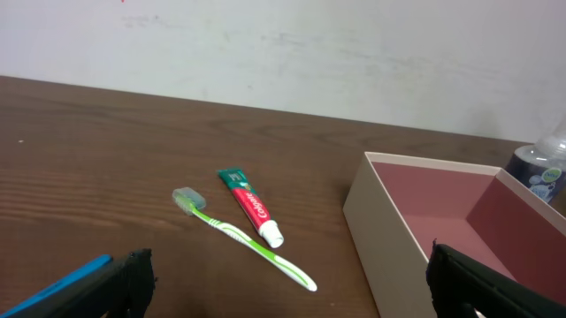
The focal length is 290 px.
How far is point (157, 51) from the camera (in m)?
0.529
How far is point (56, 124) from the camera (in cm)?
42.5
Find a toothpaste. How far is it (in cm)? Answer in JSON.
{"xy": [233, 177], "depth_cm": 37.6}
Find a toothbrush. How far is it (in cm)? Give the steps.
Pixel: (189, 200)
Edge pixels: (174, 190), (309, 290)
Apparent size = sqrt((309 - 174)^2 + (290 - 190)^2) = 168 px
Actual size ≈ 18.8 cm
Distance = focal length * actual size / apparent size = 290 * 18.8 / 168 = 32.5 cm
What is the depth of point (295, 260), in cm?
29.8
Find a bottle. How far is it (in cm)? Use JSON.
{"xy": [537, 162], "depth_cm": 39.1}
